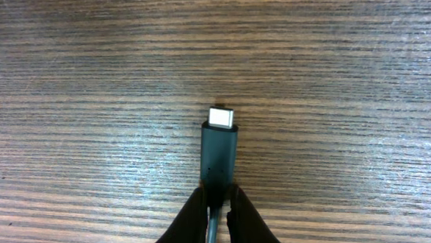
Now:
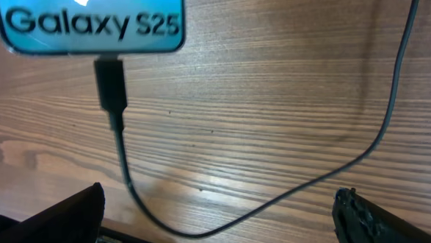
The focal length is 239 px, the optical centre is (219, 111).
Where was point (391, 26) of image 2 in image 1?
out of view
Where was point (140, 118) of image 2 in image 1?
out of view
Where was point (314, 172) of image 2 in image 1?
out of view
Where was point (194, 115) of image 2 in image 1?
[19, 218]
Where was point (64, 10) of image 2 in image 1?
out of view
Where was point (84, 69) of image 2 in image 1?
out of view
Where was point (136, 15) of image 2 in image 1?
out of view
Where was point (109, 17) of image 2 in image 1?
out of view
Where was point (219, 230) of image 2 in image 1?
out of view
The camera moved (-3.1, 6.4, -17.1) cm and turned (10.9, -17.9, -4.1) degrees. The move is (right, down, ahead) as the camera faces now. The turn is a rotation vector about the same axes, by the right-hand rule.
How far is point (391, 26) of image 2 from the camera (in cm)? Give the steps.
Match in image 1: out of view, so can't triangulate
Depth ≈ 20.2 cm
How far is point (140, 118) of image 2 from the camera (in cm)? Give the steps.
Match in image 1: out of view, so can't triangulate
Depth ≈ 33.6 cm
